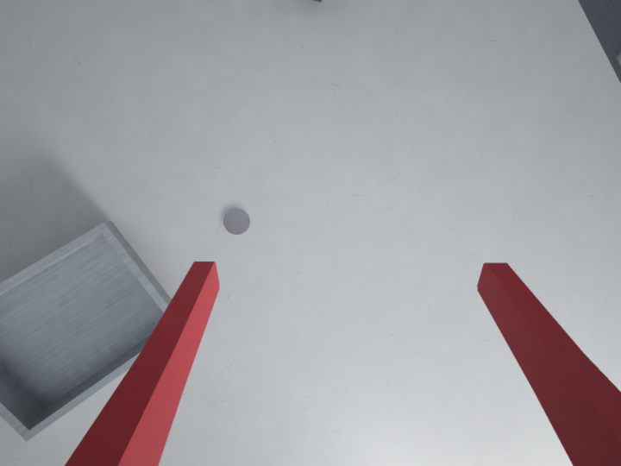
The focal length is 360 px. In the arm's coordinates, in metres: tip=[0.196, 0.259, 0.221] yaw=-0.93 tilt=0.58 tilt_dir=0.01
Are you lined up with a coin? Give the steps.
Coin: pixel (236, 221)
Spot straight below the gripper: (239, 230)
Offset right in the picture ≈ -0.003 m
Offset up in the picture ≈ 0.008 m
Picture right, in the arm's axes = (cos(yaw), sin(yaw)) = (cos(-0.93), sin(-0.93)) = (0.598, -0.802)
Picture up, in the arm's axes = (-sin(yaw), cos(yaw)) = (0.802, 0.598)
Move = offset right * picture right + offset up * picture up = -0.003 * (0.598, -0.802) + 0.008 * (0.802, 0.598) = (0.005, 0.007) m
Goal = tip + move = (0.196, 0.259) + (0.005, 0.007) = (0.201, 0.266) m
Length of the move = sqrt(0.005^2 + 0.007^2) = 0.009 m
Lined up (within 0.02 m)? 0.009 < 0.02, so yes
